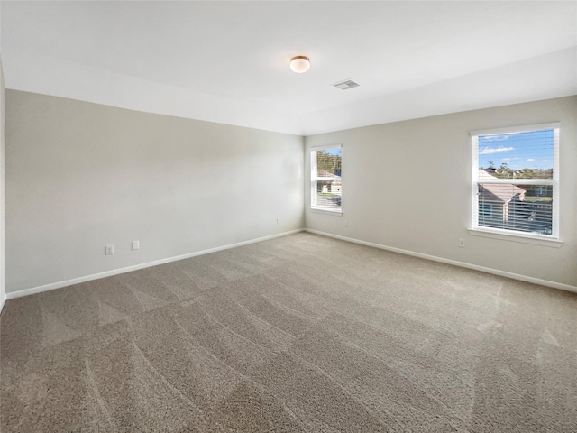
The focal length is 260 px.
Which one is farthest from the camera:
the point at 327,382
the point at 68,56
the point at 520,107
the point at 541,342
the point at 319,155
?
the point at 319,155

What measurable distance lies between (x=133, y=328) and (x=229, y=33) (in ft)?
9.28

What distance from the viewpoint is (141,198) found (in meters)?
3.90

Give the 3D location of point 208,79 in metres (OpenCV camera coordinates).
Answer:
(-1.04, -1.78, 3.38)

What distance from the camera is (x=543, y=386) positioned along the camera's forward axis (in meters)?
1.71

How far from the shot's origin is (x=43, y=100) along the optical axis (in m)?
3.06

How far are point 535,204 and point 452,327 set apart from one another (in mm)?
2327

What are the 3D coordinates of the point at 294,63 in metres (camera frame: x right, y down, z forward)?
(0.06, -1.65, 2.79)

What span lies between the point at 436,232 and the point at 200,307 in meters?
3.76

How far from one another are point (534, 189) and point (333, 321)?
3221 mm

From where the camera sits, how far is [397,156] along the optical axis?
466 cm

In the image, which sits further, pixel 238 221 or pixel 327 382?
pixel 238 221

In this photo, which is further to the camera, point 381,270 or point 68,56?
point 381,270

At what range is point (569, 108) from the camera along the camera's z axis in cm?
305

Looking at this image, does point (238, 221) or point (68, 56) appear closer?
point (68, 56)

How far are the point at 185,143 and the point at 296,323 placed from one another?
11.1ft

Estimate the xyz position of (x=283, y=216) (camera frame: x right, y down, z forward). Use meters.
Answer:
(-0.12, 0.01, 6.03)

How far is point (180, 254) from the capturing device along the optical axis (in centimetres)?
438

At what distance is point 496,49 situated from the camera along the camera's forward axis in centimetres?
259

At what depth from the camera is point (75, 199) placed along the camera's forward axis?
3338mm

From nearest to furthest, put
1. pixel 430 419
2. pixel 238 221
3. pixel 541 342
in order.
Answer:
pixel 430 419 < pixel 541 342 < pixel 238 221

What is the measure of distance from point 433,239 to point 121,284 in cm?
470

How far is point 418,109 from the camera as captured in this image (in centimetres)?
410
